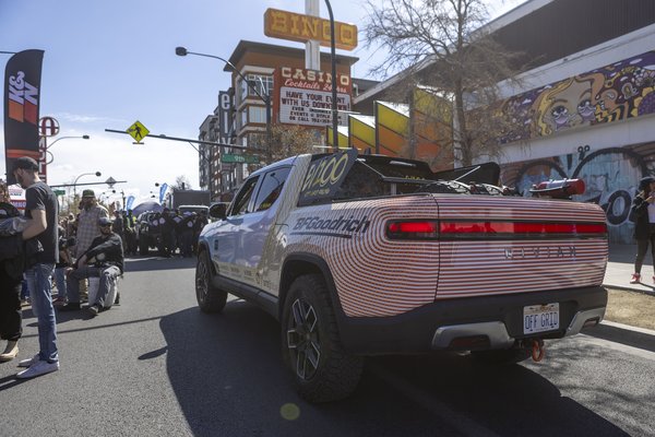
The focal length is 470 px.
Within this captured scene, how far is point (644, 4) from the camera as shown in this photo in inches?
579

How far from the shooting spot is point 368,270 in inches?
109

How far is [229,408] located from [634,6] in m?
17.8

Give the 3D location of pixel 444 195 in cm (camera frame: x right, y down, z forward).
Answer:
(69, -14, 275)

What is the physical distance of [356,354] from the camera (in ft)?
9.57

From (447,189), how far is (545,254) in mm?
1174

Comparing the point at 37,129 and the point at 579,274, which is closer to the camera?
the point at 579,274

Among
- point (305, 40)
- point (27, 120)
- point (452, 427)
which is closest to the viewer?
point (452, 427)

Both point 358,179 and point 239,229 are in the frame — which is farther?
point 239,229

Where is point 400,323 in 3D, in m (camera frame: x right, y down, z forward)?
(0.41, 0.60, 2.66)

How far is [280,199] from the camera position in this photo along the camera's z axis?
4402 mm

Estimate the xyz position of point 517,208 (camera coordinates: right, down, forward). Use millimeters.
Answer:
(1168, -64, 2857)

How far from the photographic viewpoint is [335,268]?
3018mm

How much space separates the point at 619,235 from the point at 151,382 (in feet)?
48.0

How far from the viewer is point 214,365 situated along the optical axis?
4.18 meters

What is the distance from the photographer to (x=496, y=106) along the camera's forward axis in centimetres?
1138

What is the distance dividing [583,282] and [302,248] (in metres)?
1.97

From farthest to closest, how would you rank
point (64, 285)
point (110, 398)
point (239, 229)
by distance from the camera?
point (64, 285) → point (239, 229) → point (110, 398)

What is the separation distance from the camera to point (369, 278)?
109 inches

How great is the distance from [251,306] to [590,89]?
13.1 metres

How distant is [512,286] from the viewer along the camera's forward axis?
9.27ft

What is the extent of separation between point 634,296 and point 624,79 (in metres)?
9.65

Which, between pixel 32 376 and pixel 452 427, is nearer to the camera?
pixel 452 427
